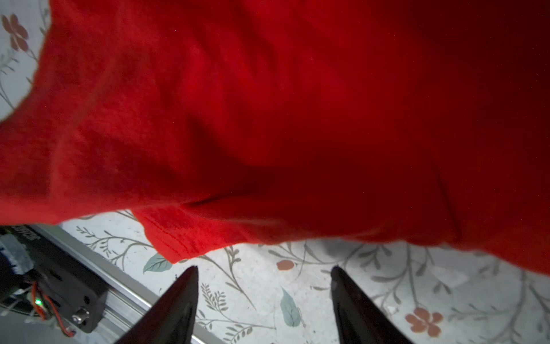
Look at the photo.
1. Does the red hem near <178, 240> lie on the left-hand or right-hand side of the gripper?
left
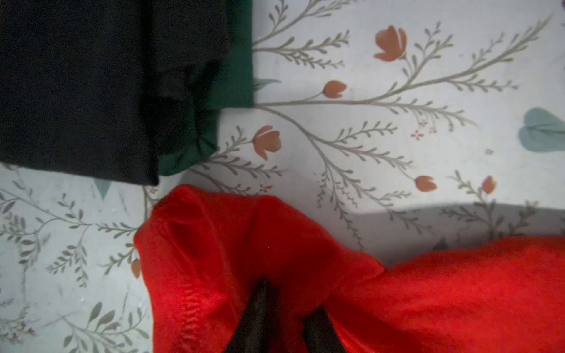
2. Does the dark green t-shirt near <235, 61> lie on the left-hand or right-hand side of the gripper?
left
